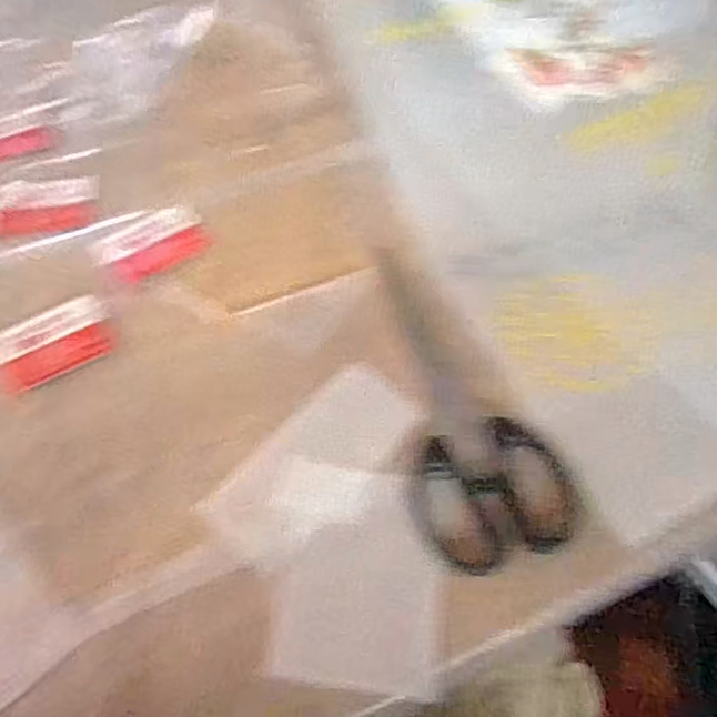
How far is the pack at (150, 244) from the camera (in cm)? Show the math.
Edges: (99, 264), (198, 217)
Physical size across the view ≈ 6.1 cm
Size in the image = √((198 − 99)² + (264 − 217)²) = 110 px
Focal length ≈ 670 px
Depth = focal length × physical size ÷ size in the image = 670 × 6.1 ÷ 110 = 37.2 cm
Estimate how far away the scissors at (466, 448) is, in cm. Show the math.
Edges: (376, 256), (580, 516)
Physical size across the view ≈ 16.1 cm
Size in the image = √((580 − 376)² + (516 − 256)²) = 330 px
Depth = focal length × physical size ÷ size in the image = 670 × 16.1 ÷ 330 = 32.7 cm
